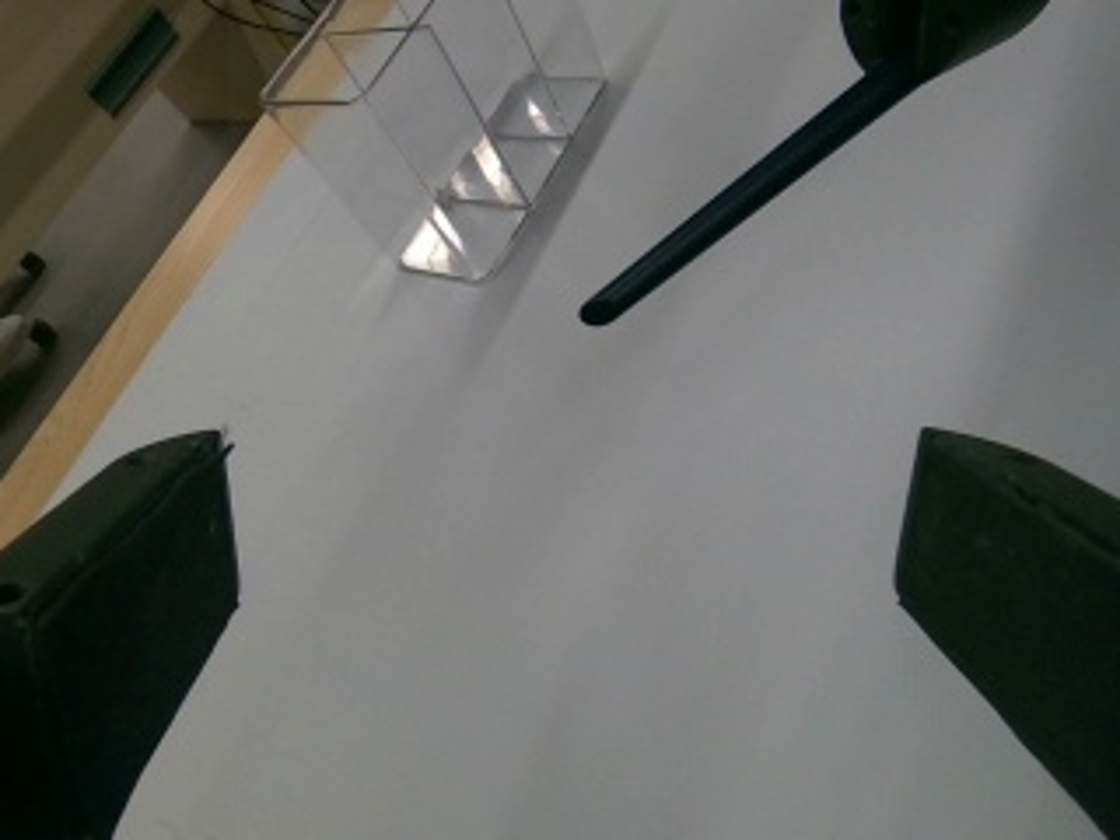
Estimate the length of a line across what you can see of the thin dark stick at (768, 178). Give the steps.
Actual size ≈ 7.1 cm
Opposite edges: (586, 324), (911, 64)
Size in the image = sqrt((911 - 586)^2 + (324 - 64)^2) = 416 px
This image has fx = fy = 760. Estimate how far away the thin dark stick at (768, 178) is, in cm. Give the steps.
Depth = focal length * actual size / size in the image = 760 * 7.1 / 416 = 13.0 cm
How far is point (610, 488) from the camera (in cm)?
25.7
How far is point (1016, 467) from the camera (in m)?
0.084
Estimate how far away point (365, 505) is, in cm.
30.1
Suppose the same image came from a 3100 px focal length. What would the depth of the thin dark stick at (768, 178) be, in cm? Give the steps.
Depth = focal length * actual size / size in the image = 3100 * 7.1 / 416 = 52.9 cm
